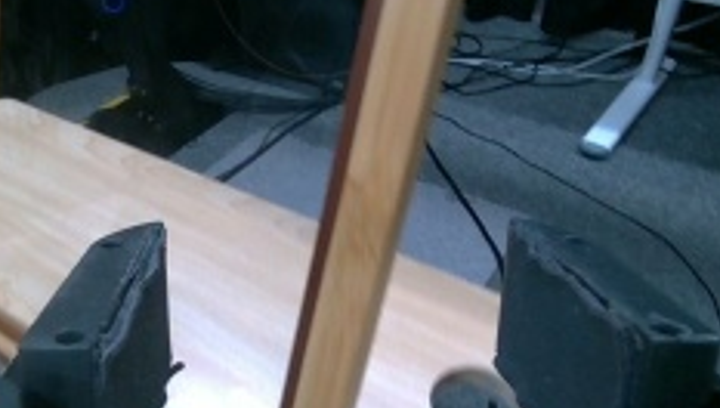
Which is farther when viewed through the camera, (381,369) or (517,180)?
(517,180)

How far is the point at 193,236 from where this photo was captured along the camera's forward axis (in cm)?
26.1

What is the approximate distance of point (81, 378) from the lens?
0.066 m

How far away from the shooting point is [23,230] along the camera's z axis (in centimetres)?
30.2

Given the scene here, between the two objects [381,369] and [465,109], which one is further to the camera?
[465,109]

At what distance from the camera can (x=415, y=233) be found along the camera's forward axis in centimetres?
146.6

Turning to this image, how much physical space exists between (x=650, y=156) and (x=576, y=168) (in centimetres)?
18.6

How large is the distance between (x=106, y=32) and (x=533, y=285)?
21.9 cm

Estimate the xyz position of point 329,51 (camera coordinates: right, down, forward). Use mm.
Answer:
(-11, -50, 221)

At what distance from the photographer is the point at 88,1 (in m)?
0.253

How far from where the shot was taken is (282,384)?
0.233m

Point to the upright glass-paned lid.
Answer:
(168, 162)

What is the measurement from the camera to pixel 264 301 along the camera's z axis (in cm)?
24.8

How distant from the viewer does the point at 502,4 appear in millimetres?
2189

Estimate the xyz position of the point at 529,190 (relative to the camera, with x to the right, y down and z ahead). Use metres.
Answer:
(0.375, -0.030, 1.565)

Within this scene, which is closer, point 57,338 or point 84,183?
point 57,338

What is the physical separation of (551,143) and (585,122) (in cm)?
13.5
